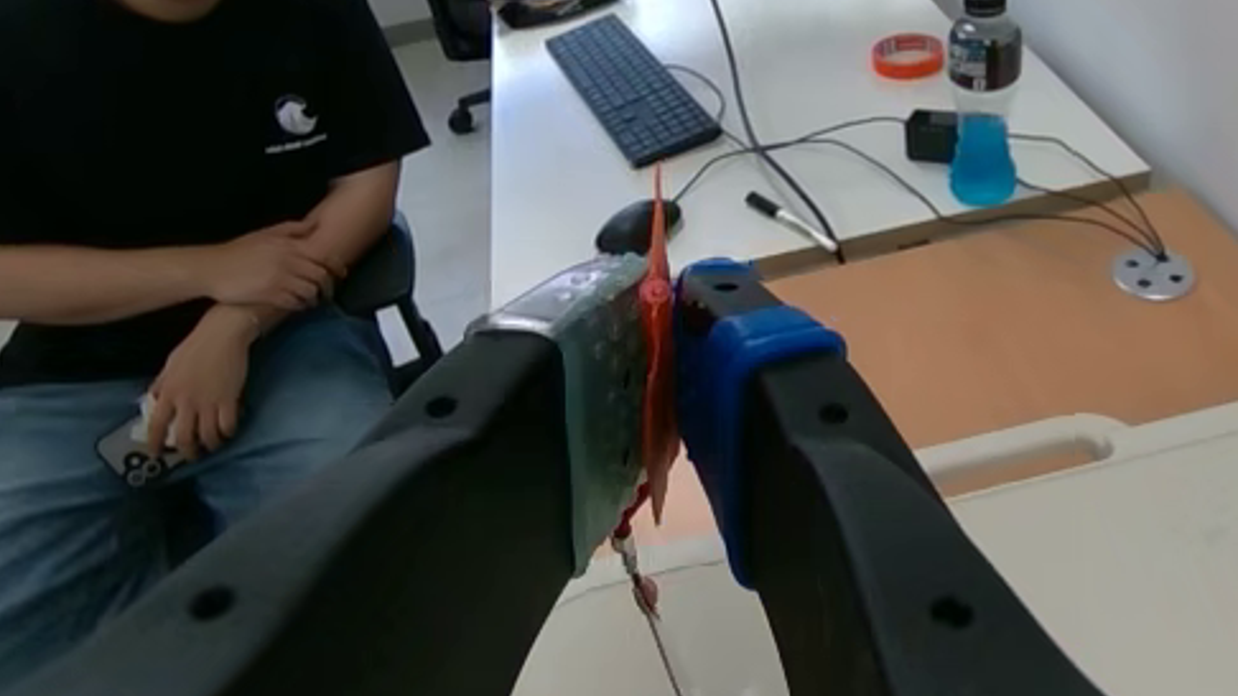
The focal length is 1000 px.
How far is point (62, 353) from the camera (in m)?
1.127
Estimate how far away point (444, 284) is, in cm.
223.7
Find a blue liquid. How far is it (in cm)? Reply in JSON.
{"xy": [984, 164], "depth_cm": 102.2}
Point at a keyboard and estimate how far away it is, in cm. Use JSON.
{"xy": [633, 95], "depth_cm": 128.2}
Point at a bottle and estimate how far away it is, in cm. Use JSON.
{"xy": [984, 57], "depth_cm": 92.6}
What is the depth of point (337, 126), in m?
1.162
